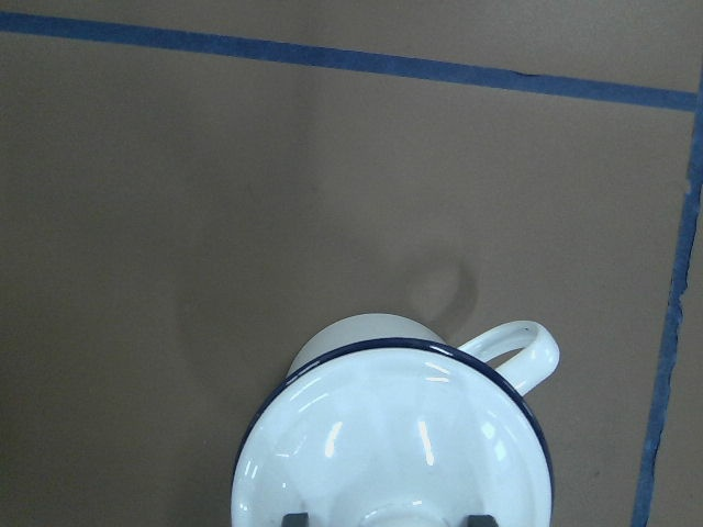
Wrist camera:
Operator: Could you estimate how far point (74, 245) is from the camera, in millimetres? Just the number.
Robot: 262
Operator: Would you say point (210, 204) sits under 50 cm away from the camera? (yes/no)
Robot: Yes.
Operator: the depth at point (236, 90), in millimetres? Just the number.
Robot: 258
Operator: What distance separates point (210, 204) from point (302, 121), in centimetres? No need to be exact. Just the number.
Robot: 6
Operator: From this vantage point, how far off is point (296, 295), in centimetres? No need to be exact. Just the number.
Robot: 27
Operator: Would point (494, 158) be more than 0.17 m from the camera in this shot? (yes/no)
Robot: Yes.
